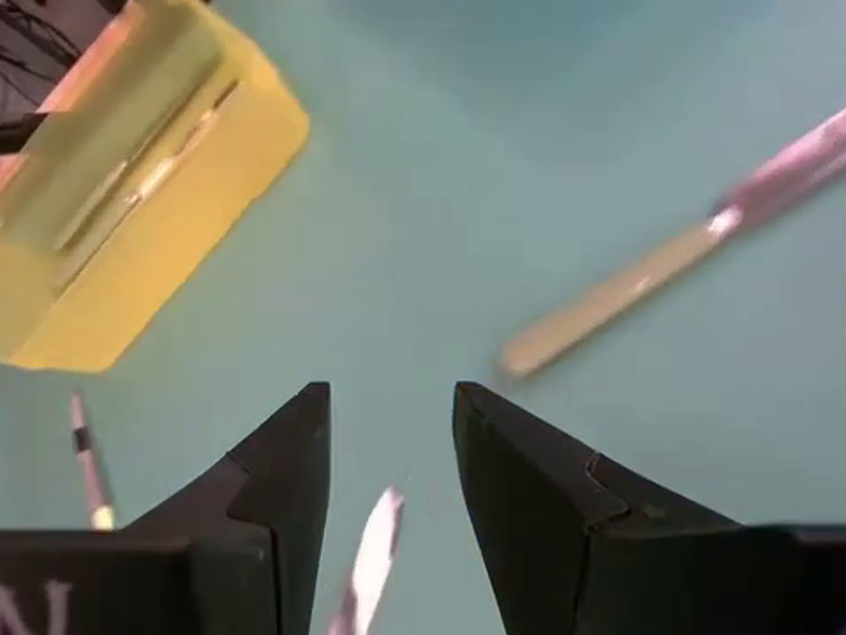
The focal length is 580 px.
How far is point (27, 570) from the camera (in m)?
0.033
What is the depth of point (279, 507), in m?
0.062
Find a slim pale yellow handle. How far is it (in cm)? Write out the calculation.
Position in the image: (568, 325)
Opposite edges: (504, 368), (723, 222)
Apparent size = sqrt((723 - 504)^2 + (368 - 222)^2) = 263 px
True size: about 10.3 cm
Distance from the camera = focal length * true size / apparent size = 580 * 10.3 / 263 = 22.7 cm
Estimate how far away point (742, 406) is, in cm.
20.1
